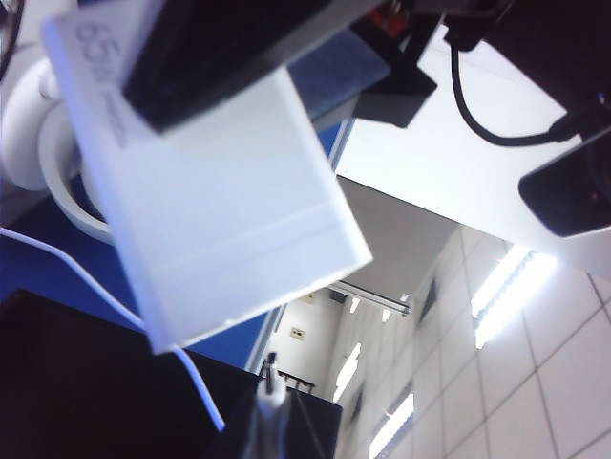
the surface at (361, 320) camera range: 6.457 m.
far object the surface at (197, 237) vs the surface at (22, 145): The surface at (22, 145).
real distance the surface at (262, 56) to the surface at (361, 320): 6.575 m.
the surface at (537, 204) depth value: 0.142 m.
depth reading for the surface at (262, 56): 0.079 m.
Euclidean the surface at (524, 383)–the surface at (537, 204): 3.656 m.
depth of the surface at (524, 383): 3.255 m.
